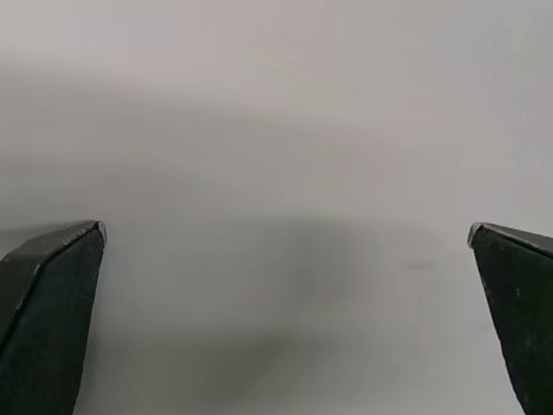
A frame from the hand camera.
[INFO] lens-to-spot at pixel 234,338 distance (metres): 0.110
[INFO] lens-to-spot at pixel 80,300 distance (metres): 0.086
[INFO] lens-to-spot at pixel 170,248 distance (metres): 0.106
